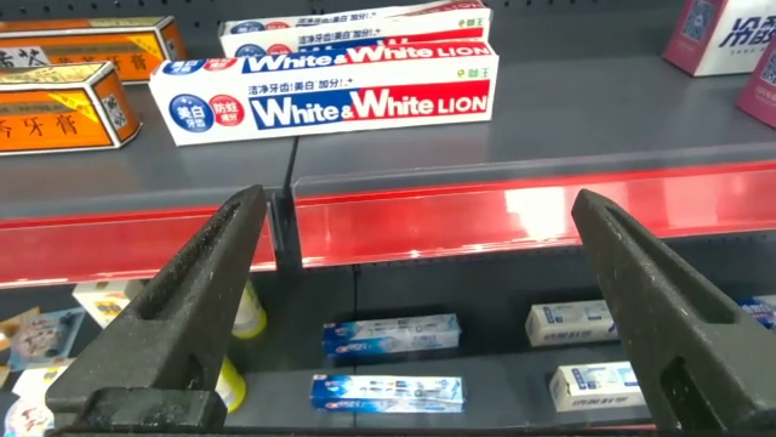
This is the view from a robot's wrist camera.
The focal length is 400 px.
### The white toothpaste box @ [370, 86]: how long?
(a) 123 millimetres (b) 72 millimetres (c) 209 millimetres (d) 42 millimetres
c

### What is the depth value of the red shelf lip @ [418, 222]?
(a) 367 millimetres (b) 596 millimetres (c) 226 millimetres (d) 139 millimetres
c

### Tell me how far it is between the white toothpaste box @ [370, 86] and the red shelf lip @ [418, 222].
(a) 26 millimetres (b) 60 millimetres (c) 91 millimetres (d) 40 millimetres
c

### the white toothpaste box @ [370, 86] how wide
(a) 74 millimetres (b) 23 millimetres (c) 50 millimetres (d) 34 millimetres
c

